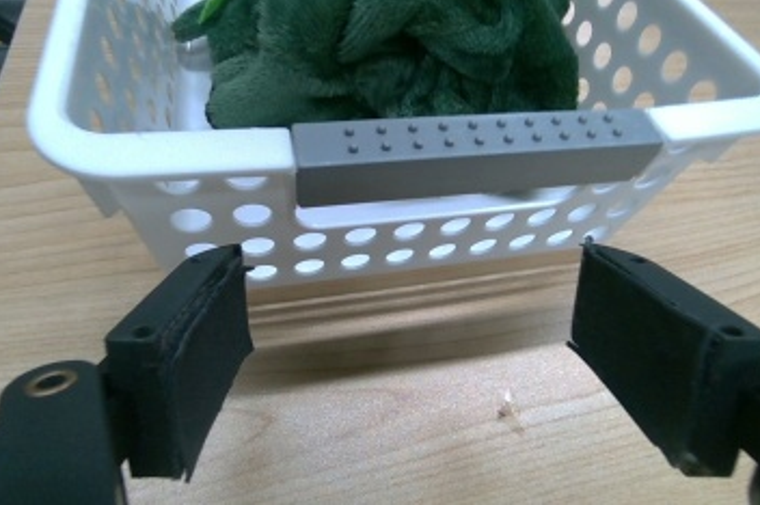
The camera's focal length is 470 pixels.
Find a white basket. Give the pixel, then the depth in m.
x=109, y=139, 0.087 metres
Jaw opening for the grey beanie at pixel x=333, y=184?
no grey beanie visible
Any idea how wide the grey handle at pixel x=473, y=156 is?
0.016 metres
